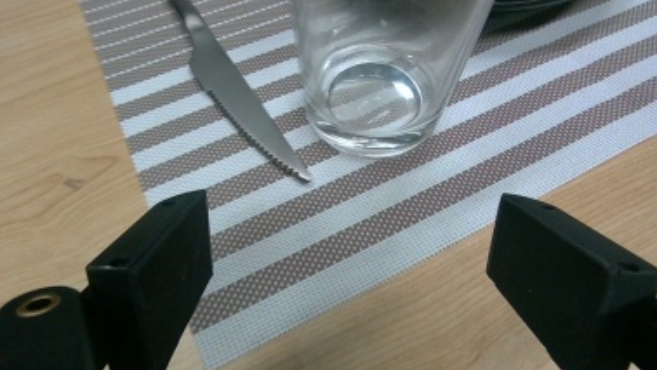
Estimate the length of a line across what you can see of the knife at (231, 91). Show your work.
True span: about 1.9 cm
Opposite edges: (215, 103), (245, 82)
Span in the image = sqrt((245 - 215)^2 + (103 - 82)^2) = 37 px
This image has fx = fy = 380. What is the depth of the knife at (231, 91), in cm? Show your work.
Depth = focal length * true span / span in the image = 380 * 1.9 / 37 = 19.5 cm
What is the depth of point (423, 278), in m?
0.144
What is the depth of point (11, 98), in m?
0.197
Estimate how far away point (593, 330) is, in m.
0.069
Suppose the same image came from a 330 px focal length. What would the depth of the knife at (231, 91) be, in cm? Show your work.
Depth = focal length * true span / span in the image = 330 * 1.9 / 37 = 16.9 cm
